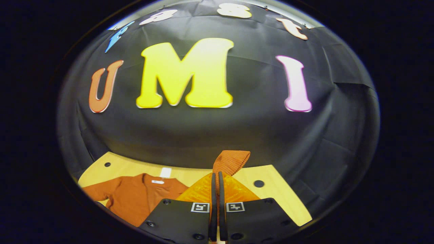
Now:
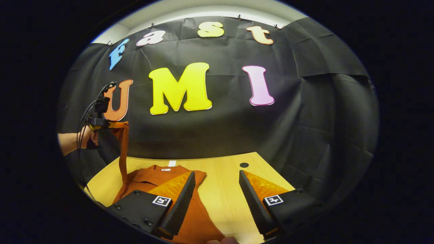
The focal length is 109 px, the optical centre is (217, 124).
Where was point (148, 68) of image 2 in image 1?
[144, 45]
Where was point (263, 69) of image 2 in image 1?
[301, 65]
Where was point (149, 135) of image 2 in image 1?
[135, 135]
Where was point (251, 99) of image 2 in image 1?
[286, 101]
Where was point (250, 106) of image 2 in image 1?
[284, 111]
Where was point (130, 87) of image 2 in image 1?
[118, 70]
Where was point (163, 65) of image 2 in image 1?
[165, 40]
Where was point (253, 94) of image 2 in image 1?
[289, 94]
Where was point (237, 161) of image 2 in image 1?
[249, 175]
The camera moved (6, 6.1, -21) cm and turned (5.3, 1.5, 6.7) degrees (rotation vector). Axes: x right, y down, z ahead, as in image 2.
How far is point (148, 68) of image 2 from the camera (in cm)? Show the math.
In image 1: (144, 45)
Lens distortion: too large to triangulate
Depth by eye ≈ 49.6 cm
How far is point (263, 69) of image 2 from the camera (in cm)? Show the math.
In image 1: (301, 65)
Lens distortion: too large to triangulate
Depth by eye ≈ 59.6 cm
